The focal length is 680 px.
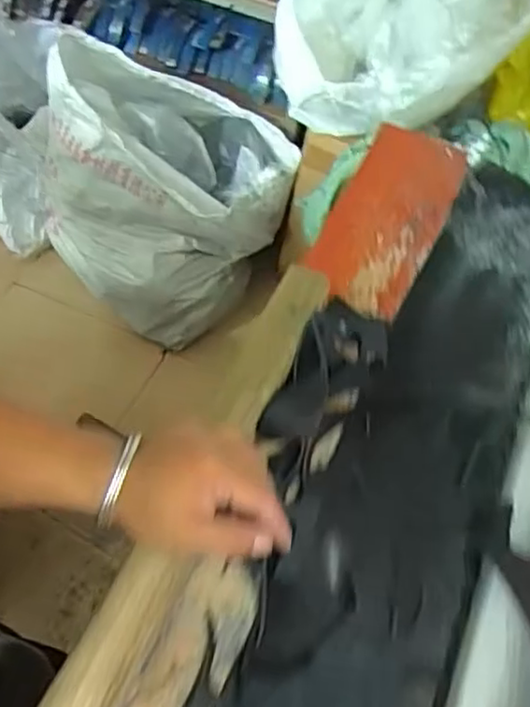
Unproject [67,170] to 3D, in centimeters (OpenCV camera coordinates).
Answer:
(-45.7, -42.3, 154.4)

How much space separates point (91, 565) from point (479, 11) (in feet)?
4.256

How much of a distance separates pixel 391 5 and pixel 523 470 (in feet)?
3.432

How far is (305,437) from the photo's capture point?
1.723 feet

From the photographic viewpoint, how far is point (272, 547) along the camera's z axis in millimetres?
453

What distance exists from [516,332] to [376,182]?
24.5 centimetres

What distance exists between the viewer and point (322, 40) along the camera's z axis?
1221 millimetres

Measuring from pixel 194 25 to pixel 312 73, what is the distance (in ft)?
1.762

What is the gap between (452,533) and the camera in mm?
528

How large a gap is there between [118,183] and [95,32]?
41.1 centimetres

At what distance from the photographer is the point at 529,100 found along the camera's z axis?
148.3 centimetres

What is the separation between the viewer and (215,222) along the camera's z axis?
1622 millimetres

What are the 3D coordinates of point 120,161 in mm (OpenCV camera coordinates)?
(-326, -432, 1505)

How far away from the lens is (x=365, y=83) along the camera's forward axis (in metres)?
1.231

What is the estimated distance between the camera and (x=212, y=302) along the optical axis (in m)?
1.750

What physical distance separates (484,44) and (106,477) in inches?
48.64

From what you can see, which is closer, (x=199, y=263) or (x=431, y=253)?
(x=431, y=253)

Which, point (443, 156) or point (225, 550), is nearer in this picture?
point (225, 550)

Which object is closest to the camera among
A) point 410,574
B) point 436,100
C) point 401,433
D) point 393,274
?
point 410,574

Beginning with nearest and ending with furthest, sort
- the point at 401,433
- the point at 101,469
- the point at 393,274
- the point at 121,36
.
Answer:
1. the point at 101,469
2. the point at 401,433
3. the point at 393,274
4. the point at 121,36

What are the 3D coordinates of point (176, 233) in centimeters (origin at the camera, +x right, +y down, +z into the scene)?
(-21.7, -29.4, 164.3)

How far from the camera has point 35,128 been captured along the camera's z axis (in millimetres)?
1709

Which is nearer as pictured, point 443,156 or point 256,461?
point 256,461
